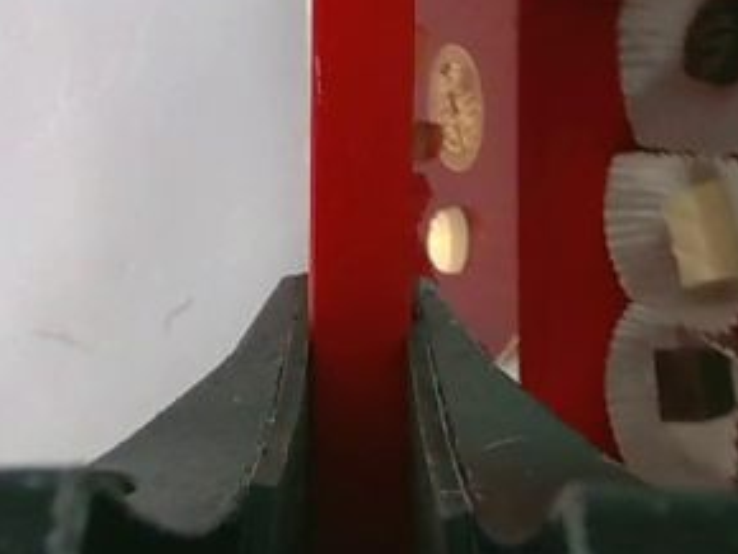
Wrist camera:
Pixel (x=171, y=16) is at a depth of 80.7 cm.
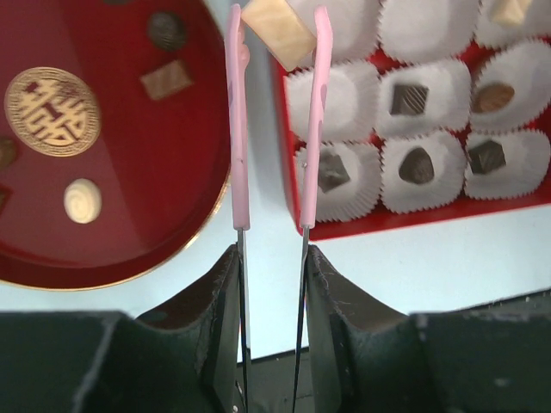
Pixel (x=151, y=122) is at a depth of 28.3 cm.
